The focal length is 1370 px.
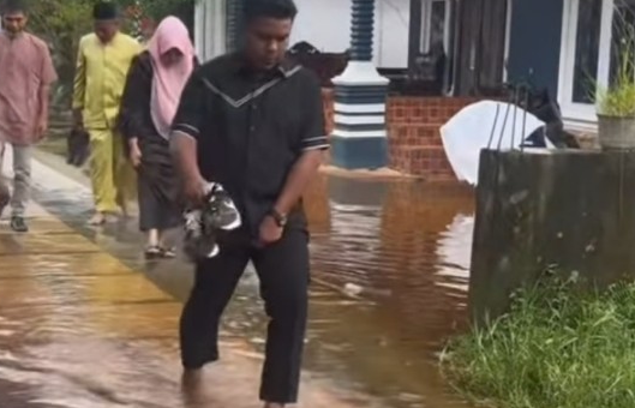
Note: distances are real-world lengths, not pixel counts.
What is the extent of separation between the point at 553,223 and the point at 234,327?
1712 mm

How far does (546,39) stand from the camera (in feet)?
47.8

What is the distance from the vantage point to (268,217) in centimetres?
518

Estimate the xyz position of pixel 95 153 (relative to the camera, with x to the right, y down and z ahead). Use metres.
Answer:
(-1.56, -0.36, 9.61)

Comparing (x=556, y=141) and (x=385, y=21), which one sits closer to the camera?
(x=556, y=141)

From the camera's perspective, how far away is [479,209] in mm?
6317

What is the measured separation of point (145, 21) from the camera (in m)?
19.5

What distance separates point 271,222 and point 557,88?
31.3ft

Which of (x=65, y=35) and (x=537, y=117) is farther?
(x=65, y=35)

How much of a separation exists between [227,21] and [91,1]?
240 cm

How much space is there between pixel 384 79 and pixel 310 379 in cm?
887

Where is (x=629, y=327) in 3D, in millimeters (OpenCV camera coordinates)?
(1395, 550, 6162)

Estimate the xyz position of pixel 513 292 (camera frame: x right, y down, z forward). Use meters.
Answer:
(0.89, 0.40, 6.28)

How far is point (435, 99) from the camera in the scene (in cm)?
1465

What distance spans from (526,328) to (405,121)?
8528 millimetres

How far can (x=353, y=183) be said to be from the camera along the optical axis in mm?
13258

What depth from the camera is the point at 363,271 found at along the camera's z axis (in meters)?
8.52

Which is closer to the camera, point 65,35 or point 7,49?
point 7,49

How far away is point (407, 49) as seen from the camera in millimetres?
19361

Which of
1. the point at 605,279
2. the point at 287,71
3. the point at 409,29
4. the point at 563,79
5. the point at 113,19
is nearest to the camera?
the point at 287,71

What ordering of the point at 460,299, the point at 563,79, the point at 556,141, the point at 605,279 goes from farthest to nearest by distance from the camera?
1. the point at 563,79
2. the point at 556,141
3. the point at 460,299
4. the point at 605,279

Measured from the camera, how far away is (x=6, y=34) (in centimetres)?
933

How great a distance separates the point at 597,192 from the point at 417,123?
8.18m
